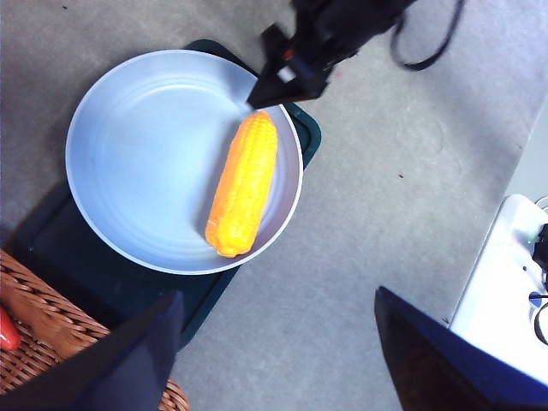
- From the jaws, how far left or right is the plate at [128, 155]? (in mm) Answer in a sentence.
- The arm's lateral step to align the jaws with the plate at [128, 155] is 137 millimetres left.
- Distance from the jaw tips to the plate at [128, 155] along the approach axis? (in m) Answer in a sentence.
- For the fingertips to be even with the plate at [128, 155], the arm must advance 0.239 metres.
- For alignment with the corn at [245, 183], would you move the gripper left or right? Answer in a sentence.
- With the gripper as reference, the corn at [245, 183] sits to the left.
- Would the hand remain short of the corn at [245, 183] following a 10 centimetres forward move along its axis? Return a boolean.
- True
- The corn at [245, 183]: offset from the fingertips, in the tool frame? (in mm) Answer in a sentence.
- Measured from the fingertips in the gripper's own frame, the corn at [245, 183] lies 31 millimetres left, 28 millimetres down and 216 millimetres forward.
